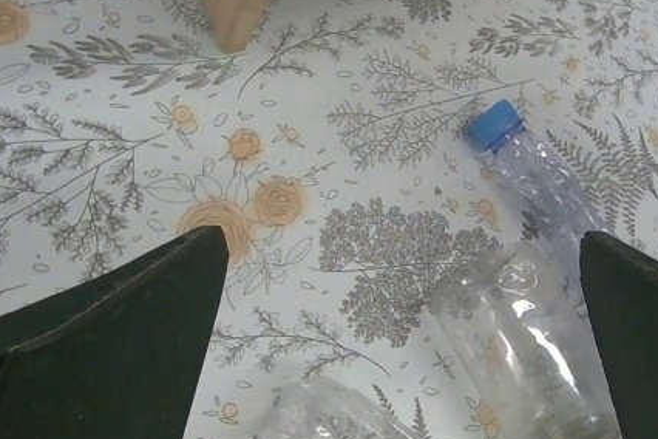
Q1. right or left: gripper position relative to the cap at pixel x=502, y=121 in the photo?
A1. left

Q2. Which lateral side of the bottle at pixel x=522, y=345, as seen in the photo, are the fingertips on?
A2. left

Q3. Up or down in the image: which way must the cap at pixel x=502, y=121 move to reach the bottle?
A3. down

